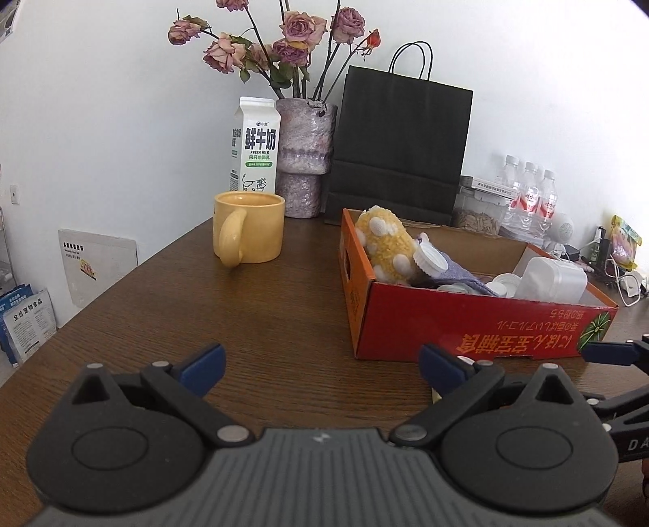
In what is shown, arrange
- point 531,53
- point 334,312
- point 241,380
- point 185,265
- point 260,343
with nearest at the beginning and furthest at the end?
point 241,380 → point 260,343 → point 334,312 → point 185,265 → point 531,53

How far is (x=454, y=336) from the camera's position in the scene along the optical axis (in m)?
0.228

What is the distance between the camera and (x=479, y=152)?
614mm

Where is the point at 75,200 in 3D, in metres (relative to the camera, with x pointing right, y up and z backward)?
(-0.840, 0.241, -0.754)

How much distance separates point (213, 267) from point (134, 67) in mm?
724

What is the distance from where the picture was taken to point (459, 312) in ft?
0.709

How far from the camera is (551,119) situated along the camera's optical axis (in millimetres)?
545

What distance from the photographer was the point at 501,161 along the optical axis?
61.4 cm

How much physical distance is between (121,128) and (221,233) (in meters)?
0.684

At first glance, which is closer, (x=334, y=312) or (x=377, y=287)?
(x=377, y=287)

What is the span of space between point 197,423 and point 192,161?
764 mm

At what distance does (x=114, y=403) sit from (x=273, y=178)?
1.744ft

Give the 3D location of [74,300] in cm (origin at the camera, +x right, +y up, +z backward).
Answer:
(-100.8, -12.0, -92.0)

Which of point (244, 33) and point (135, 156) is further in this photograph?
point (135, 156)

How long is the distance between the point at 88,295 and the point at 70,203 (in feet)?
1.167

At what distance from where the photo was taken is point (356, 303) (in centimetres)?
25.0

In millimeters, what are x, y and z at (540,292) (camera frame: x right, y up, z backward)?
(224, -22, -254)

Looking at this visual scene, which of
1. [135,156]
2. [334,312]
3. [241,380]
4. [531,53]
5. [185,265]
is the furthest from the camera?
[135,156]

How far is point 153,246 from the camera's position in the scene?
2.604ft

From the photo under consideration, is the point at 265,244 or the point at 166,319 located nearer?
the point at 166,319

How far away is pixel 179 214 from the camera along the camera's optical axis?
0.747 metres

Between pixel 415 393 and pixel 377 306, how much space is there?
74 millimetres

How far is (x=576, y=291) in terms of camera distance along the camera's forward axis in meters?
0.250
